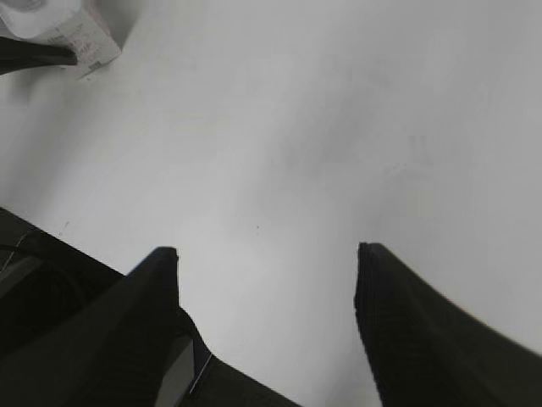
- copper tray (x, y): Copper tray not visible
- the bottle @ (63,29) camera depth: 31.6 cm
- pixel (478,308) depth from viewpoint: 38.6 cm
- depth at pixel (201,367): 99.0 cm
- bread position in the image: Not found
